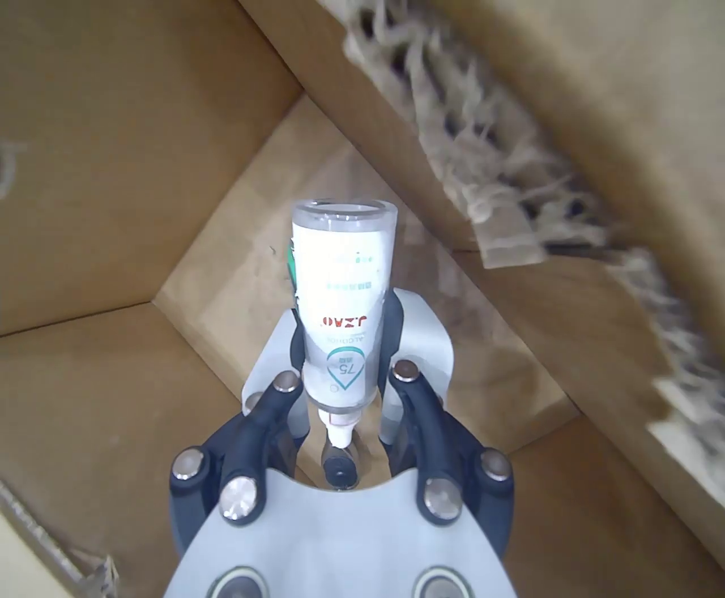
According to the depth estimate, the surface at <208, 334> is 24.3 centimeters from the camera.
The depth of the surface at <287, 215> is 20.7 centimeters.
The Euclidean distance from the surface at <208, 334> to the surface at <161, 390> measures 5.5 centimeters.
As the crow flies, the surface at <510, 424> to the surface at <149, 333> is 30.3 centimeters.
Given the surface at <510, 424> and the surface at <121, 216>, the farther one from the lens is the surface at <510, 424>.
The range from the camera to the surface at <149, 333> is 23.0 centimeters.
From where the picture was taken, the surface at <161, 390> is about 20.9 centimeters away.
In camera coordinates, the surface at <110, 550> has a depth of 13.5 centimeters.
